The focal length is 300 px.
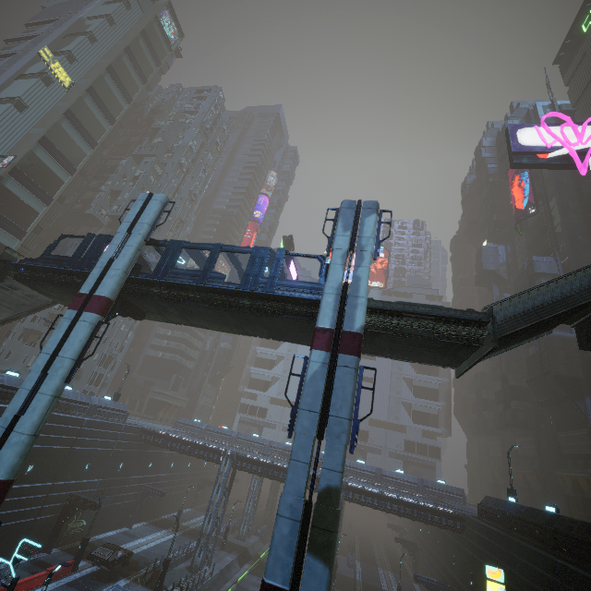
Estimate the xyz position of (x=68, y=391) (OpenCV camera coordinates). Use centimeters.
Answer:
(-2310, 983, 3011)

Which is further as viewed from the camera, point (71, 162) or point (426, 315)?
point (71, 162)

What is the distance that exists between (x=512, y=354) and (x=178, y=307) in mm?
56183

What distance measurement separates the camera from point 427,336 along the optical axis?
14.1 metres

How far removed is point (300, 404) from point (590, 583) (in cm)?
1669

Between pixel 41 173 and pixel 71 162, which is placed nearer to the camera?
pixel 41 173

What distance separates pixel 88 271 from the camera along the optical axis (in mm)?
19516

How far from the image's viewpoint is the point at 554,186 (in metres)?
48.8

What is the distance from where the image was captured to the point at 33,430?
44.9 ft

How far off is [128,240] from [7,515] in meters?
27.1

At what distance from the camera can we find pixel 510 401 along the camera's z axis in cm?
4900

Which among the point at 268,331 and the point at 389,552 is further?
the point at 389,552

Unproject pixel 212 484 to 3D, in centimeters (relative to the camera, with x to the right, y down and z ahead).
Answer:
(-1551, 3543, 5544)

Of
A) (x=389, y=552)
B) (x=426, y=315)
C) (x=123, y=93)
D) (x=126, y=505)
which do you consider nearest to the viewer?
(x=426, y=315)

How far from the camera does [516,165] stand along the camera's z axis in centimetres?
3244

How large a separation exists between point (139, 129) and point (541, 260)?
280ft

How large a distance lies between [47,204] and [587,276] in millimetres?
56247

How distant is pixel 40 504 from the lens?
27.7 m

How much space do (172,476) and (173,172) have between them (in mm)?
55694

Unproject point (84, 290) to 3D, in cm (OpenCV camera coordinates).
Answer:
(-1219, -29, 1708)

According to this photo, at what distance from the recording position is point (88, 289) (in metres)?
17.1

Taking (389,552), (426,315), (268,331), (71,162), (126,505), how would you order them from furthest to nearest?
(389,552) > (71,162) > (126,505) > (268,331) > (426,315)

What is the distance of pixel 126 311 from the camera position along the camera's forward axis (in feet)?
62.8
